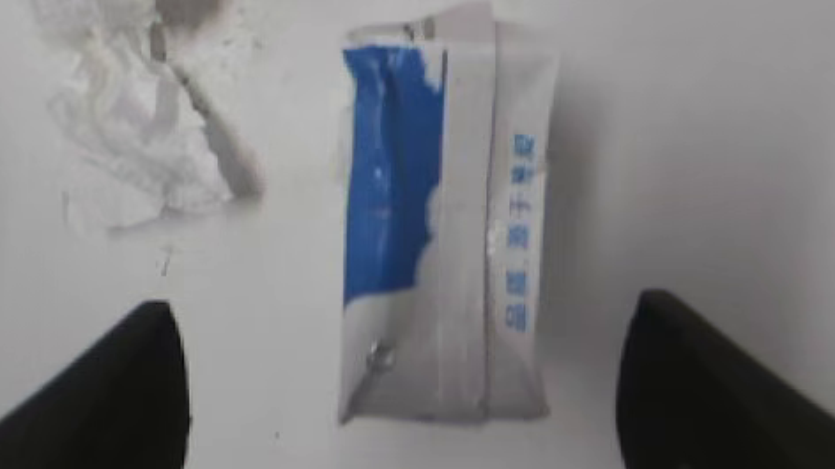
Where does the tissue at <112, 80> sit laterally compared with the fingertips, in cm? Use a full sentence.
Measured sideways from the fingers, the position of the tissue at <112, 80> is 7.3 cm to the left.
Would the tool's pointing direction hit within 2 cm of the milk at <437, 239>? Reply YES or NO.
YES
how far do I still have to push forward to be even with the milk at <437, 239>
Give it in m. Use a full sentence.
Measured along the approach axis, the fingertips are short of the milk at <437, 239> by 0.027 m.
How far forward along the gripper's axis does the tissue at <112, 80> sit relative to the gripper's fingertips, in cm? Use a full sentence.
The forward distance from the fingertips along the gripper's axis to the tissue at <112, 80> is 11.7 cm.
